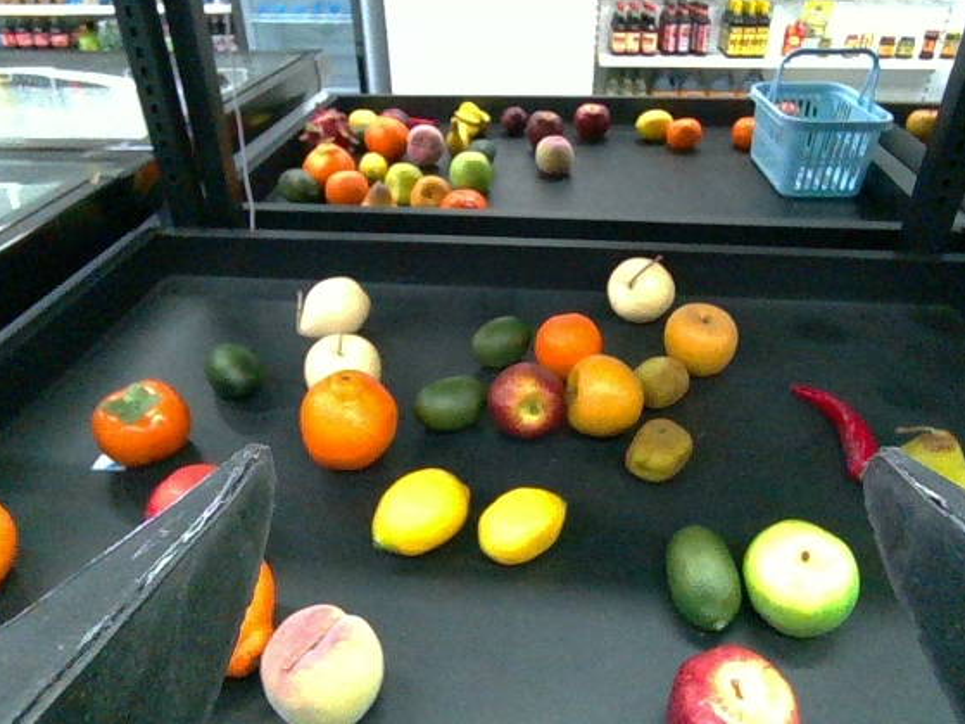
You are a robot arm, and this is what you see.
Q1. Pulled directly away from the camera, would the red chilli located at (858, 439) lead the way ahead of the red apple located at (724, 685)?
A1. Yes.

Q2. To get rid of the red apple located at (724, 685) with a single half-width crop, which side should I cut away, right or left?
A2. Right.

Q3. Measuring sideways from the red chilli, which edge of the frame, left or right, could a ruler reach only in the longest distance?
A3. Left.

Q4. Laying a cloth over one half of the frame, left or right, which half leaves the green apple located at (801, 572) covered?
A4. Right.

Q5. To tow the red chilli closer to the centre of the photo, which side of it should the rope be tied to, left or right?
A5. Left.

